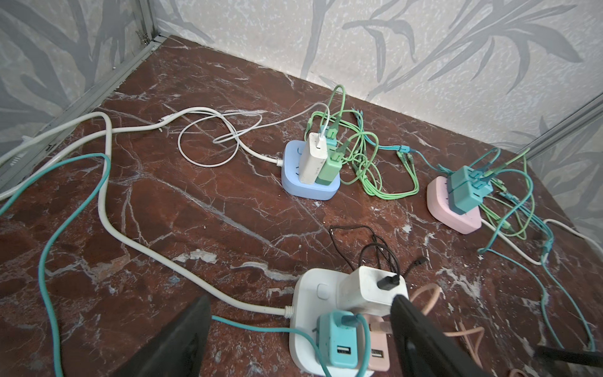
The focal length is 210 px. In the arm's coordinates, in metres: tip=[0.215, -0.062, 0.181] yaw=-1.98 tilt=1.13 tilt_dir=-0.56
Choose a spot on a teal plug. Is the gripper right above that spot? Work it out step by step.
Teal plug: at (336, 324)
Where the gripper would land: (249, 339)
Gap right in the picture ≈ 0.068 m
Gap up in the picture ≈ 0.007 m
Picture right, in the arm's axes = (cos(yaw), sin(yaw)) = (cos(-1.98), sin(-1.98)) = (-0.398, -0.917)
Picture up, in the arm's axes = (-sin(yaw), cos(yaw)) = (0.917, -0.398)
Move = gap right × picture right + gap up × picture up = 0.068 × (-0.398, -0.917) + 0.007 × (0.917, -0.398) = (-0.021, -0.065) m
New position = tip + move = (0.215, -0.062) + (-0.021, -0.065) = (0.194, -0.127) m
Length of the move = √((-0.021)² + (-0.065)²) = 0.068 m
Lined up (within 0.02 m)? 0.068 ≥ 0.02, so no
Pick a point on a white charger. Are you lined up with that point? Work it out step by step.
White charger: at (315, 155)
Where the gripper would land: (249, 339)
Gap right in the picture ≈ 0.052 m
Gap up in the picture ≈ 0.191 m
Picture right, in the arm's axes = (cos(yaw), sin(yaw)) = (cos(-1.98), sin(-1.98)) = (-0.398, -0.917)
Picture up, in the arm's axes = (-sin(yaw), cos(yaw)) = (0.917, -0.398)
Move = gap right × picture right + gap up × picture up = 0.052 × (-0.398, -0.917) + 0.191 × (0.917, -0.398) = (0.154, -0.124) m
New position = tip + move = (0.215, -0.062) + (0.154, -0.124) = (0.369, -0.186) m
Length of the move = √(0.154² + (-0.124)²) = 0.198 m
Lined up (within 0.02 m)? 0.198 ≥ 0.02, so no
